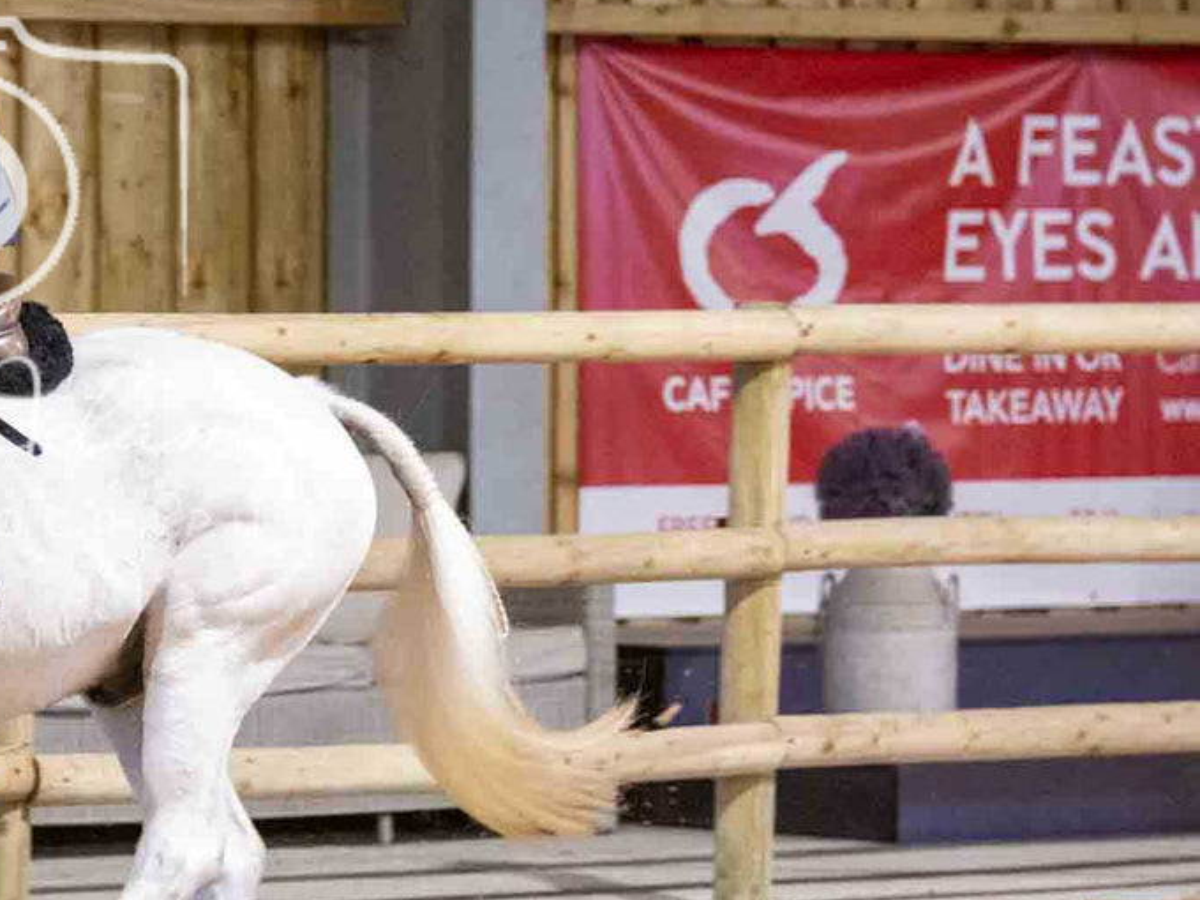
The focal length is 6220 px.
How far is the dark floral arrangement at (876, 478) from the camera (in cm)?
1648.4
